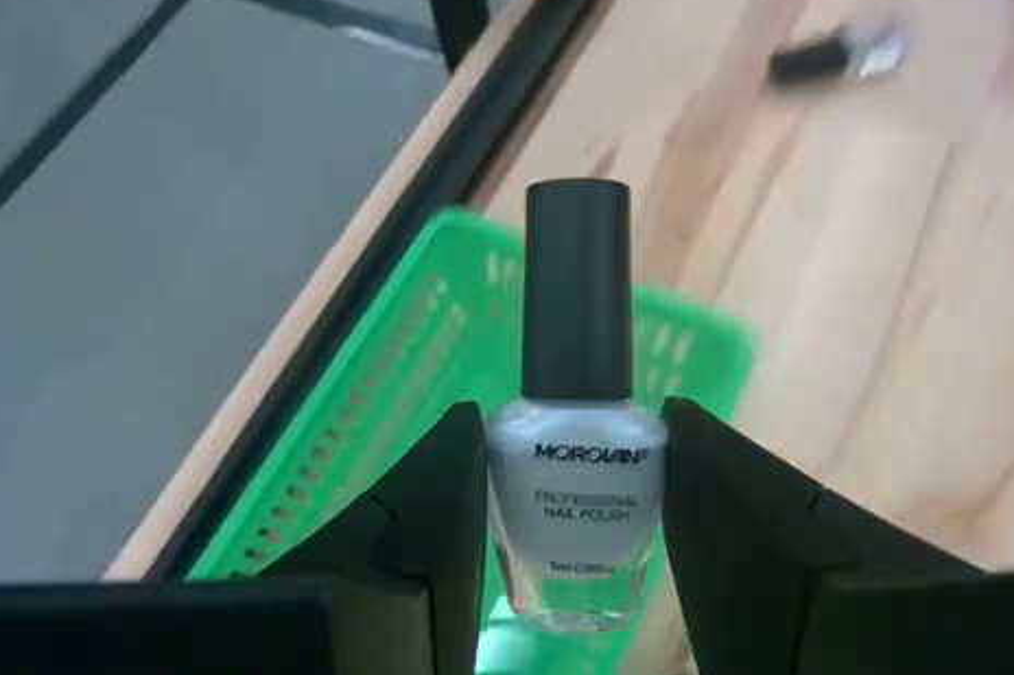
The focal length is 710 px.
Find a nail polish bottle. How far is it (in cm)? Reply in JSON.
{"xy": [578, 442], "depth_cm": 8.8}
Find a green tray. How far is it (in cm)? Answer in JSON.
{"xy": [431, 352], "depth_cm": 25.1}
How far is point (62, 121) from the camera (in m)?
1.67
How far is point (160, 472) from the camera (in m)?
1.24
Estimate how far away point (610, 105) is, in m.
0.33
